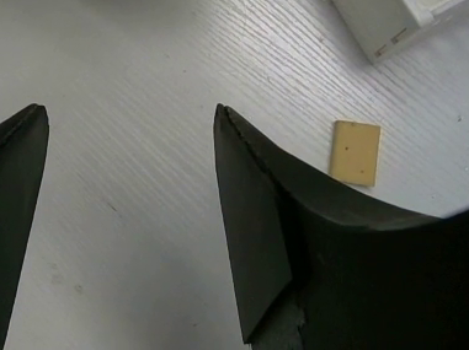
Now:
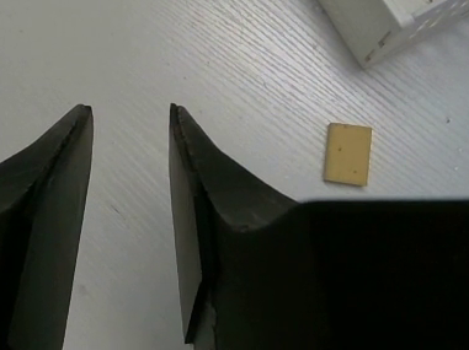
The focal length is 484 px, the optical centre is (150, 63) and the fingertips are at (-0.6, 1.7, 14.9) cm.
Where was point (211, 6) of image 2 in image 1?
out of view
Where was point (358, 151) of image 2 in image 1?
[366, 150]
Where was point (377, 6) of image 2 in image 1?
[392, 1]
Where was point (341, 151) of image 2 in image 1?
[348, 149]
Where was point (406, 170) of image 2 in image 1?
[415, 170]
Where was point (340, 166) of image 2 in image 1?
[346, 165]
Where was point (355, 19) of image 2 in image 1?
[366, 12]
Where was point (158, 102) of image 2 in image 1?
[156, 96]
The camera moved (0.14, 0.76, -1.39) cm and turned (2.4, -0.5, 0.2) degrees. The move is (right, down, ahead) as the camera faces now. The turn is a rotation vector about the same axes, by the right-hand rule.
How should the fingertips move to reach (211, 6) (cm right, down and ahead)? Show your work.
In image 1: out of view, so can't triangulate
Depth by eye ≈ 31.2 cm
Right of the camera = (x - centre x) * depth / focal length = (211 - 150) * 31.2 / 484 = 3.9 cm
Down from the camera = (y - centre y) * depth / focal length = (6 - 63) * 31.2 / 484 = -3.7 cm
Offset = (right, down, depth) - fingertips = (3.9, -3.7, 31.2) - (-0.6, 1.7, 14.9) = (4.5, -5.4, 16.3) cm
Between the fingers? no
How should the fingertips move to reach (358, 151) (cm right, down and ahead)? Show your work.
In image 1: (366, 150)
Lens distortion: small
With the camera's turn undone = (366, 150) rotated by (-2.4, 0.5, -0.2) degrees = (373, 171)
Disparity in y = 171 - 151 = 20 px
Pixels from centre = 171 - 63 = 108 px
Depth = (focal length * move down - pixels from centre * move ahead) / disparity = (484 * 0.76 - 108 * (-1.39)) / 20 = (367.84 - (-150.12)) / 20 = 517.96 / 20 = 25.9 cm
Right of the camera = (x - centre x) * depth / focal length = (358 - 150) * 25.9 / 484 = 11.1 cm
Down from the camera = (y - centre y) * depth / focal length = (151 - 63) * 25.9 / 484 = 4.7 cm
Offset = (right, down, depth) - fingertips = (11.1, 4.7, 25.9) - (-0.6, 1.7, 14.9) = (11.7, 3.0, 11.0) cm
Between the fingers? no
